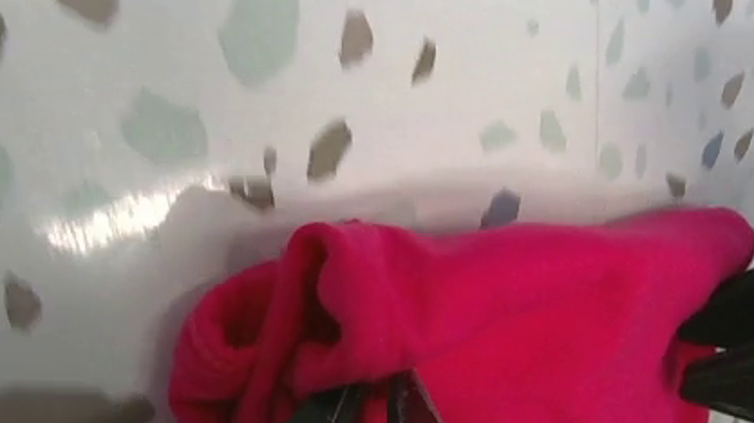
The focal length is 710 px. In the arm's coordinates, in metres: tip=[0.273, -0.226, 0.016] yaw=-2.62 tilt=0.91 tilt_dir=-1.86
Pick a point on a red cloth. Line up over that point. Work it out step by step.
Red cloth: at (532, 328)
Where the gripper would land: (337, 359)
Error right in the image ≈ 0.054 m
Error up in the image ≈ -0.002 m
Image right, in the arm's axes = (cos(yaw), sin(yaw)) = (cos(-2.62), sin(-2.62)) = (-0.867, -0.498)
Image up, in the arm's axes = (-sin(yaw), cos(yaw)) = (0.498, -0.867)
Move = error right × image right + error up × image up = 0.054 × (-0.867, -0.498) + (-0.002) × (0.498, -0.867) = (-0.048, -0.025) m
New position = tip + move = (0.273, -0.226) + (-0.048, -0.025) = (0.225, -0.251) m
Length of the move = √((-0.048)² + (-0.025)²) = 0.054 m
Already lined up (within 0.02 m)? 0.054 ≥ 0.02, so no
